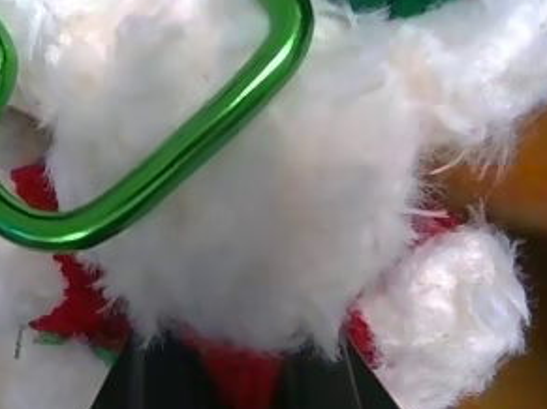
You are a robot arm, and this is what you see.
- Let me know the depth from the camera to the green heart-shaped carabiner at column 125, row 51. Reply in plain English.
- That's 7.9 cm.
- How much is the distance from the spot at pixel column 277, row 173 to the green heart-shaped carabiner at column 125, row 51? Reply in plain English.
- Estimated: 2.1 cm.
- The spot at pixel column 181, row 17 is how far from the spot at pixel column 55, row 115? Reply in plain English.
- They're about 1.8 cm apart.
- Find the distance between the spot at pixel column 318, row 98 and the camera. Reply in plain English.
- Estimated at 7.8 cm.
